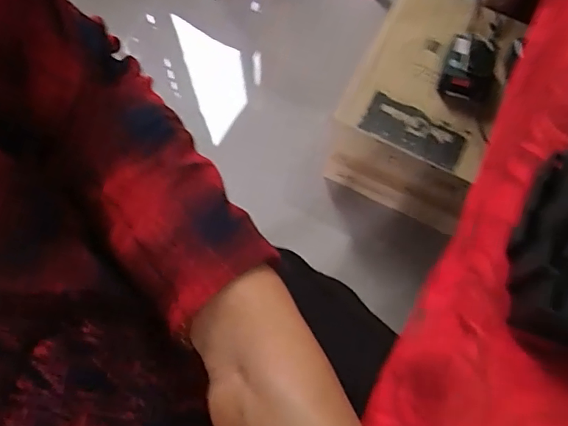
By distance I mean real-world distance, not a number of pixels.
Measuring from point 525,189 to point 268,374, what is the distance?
0.27 m

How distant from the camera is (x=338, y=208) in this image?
922 mm

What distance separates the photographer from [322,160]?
0.93 metres

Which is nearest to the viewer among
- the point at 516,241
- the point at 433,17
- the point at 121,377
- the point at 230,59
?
the point at 121,377

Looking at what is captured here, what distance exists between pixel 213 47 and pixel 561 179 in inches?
66.52

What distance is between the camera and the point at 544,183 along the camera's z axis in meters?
0.35

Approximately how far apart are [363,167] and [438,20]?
0.29 metres

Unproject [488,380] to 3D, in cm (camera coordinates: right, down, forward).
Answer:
(13.0, 10.6, 31.1)

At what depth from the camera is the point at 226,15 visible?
1.68 m

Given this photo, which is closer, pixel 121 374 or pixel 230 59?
pixel 121 374

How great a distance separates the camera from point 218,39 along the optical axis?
1.80m

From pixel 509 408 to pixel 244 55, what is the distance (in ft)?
5.53

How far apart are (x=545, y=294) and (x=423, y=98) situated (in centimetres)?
55.4

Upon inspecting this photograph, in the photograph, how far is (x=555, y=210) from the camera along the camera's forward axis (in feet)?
1.00

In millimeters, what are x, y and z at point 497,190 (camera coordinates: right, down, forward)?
(172, -18, 397)

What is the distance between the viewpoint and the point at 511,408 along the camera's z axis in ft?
1.00

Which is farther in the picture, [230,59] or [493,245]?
[230,59]

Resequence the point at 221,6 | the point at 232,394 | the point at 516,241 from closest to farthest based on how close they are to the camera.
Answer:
the point at 232,394 < the point at 516,241 < the point at 221,6

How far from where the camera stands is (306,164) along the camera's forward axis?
3.082 ft

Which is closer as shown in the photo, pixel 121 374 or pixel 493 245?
pixel 121 374

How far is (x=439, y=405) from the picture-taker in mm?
317

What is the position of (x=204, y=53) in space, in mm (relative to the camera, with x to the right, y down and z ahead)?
(-304, -609, 1872)

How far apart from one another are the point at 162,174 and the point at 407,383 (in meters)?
0.23
